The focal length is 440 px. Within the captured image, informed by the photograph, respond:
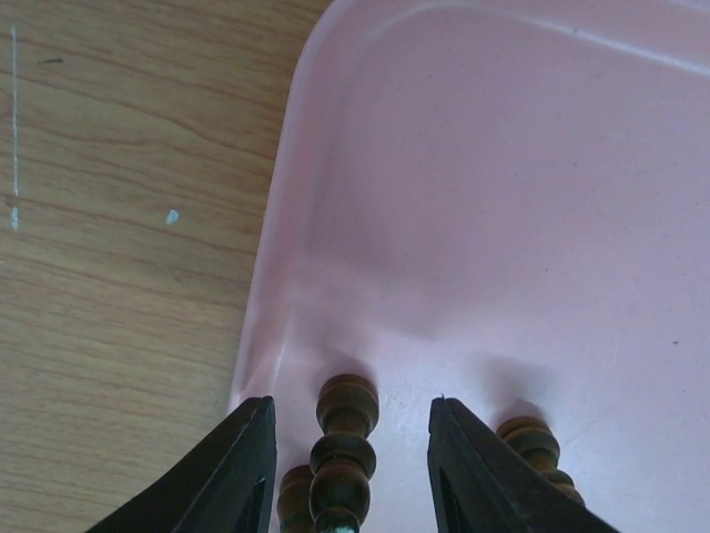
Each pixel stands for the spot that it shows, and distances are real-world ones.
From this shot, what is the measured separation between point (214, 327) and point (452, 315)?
62 mm

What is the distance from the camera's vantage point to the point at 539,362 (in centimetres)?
11.4

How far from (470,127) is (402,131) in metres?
0.015

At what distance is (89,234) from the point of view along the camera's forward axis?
0.109m

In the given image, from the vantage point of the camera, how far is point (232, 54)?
96 mm

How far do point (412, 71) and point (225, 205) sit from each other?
0.174 ft

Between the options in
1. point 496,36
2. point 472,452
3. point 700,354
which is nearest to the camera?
point 472,452

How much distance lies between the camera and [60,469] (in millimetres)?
131

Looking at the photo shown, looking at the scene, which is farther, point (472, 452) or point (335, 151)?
point (335, 151)

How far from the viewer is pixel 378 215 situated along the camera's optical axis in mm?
103

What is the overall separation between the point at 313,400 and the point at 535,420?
0.202 feet

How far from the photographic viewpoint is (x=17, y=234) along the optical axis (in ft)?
0.358

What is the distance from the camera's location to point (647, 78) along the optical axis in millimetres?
93

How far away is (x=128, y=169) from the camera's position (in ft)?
0.340

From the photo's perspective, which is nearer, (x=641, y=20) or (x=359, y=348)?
(x=641, y=20)

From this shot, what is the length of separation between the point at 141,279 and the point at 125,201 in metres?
0.020

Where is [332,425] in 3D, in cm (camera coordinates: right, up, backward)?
(-0.4, -3.8, -10.5)

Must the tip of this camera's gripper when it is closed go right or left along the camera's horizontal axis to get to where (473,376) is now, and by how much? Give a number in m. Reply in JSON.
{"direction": "right", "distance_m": 0.032}

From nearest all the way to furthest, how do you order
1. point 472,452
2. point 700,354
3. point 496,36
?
1. point 472,452
2. point 496,36
3. point 700,354

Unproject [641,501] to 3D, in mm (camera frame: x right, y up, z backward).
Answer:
(86, -69, -127)

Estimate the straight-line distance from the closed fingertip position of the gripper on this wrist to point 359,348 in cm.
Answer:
2.3

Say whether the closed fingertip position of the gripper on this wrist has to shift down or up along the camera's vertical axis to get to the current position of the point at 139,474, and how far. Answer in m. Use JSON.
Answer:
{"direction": "down", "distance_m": 0.028}

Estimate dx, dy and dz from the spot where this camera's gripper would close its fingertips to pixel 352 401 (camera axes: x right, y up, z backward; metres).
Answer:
(0.000, 0.001, -0.014)

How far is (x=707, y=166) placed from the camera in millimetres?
98

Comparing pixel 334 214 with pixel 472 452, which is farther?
pixel 334 214

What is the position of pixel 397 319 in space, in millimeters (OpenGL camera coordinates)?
(12, -13, -111)

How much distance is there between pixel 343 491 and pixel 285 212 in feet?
0.199
